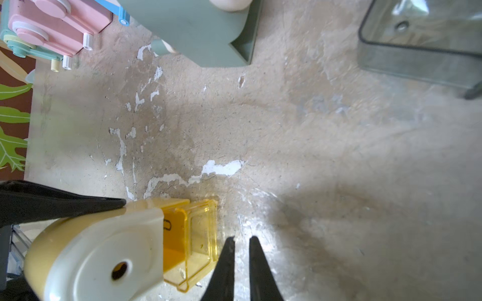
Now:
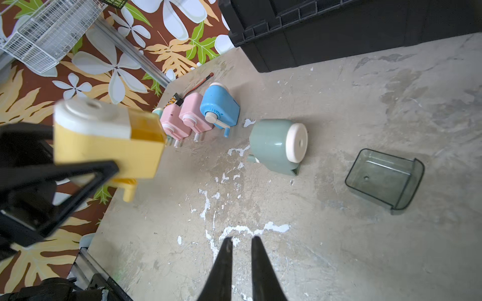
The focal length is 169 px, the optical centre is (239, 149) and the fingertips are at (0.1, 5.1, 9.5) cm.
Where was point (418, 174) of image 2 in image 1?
out of view
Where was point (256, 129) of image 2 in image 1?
out of view
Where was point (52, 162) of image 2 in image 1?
out of view
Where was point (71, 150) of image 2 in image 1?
out of view
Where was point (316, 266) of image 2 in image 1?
[289, 225]
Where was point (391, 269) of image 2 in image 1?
[448, 220]
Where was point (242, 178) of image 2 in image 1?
[162, 95]
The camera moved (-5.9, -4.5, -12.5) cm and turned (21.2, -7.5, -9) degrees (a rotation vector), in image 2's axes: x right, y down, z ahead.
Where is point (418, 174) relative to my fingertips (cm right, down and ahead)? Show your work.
In image 1: out of view, so can't triangulate
Estimated depth ~ 18.7 cm
Right of the camera ~ 19.9 cm
Down from the camera ~ 2.5 cm
From the fingertips = (right, down, depth) - fingertips = (19.9, 2.5, 18.7) - (0.1, 5.1, 9.5) = (19.8, -2.6, 9.2) cm
Between the fingers? no
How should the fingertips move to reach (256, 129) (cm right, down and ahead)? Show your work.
In image 1: out of view, so can't triangulate
Estimated depth ~ 23.9 cm
Right of the camera ~ 2.3 cm
Down from the camera ~ -2.7 cm
From the fingertips = (right, down, depth) - fingertips = (2.3, -2.7, 23.9) - (0.1, 5.1, 9.5) = (2.2, -7.8, 14.4) cm
Between the fingers? no
